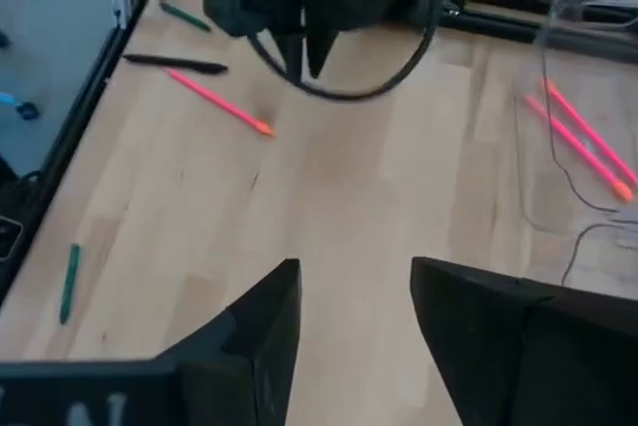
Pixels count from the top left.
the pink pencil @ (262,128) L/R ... left
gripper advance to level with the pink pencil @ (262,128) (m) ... 0.394
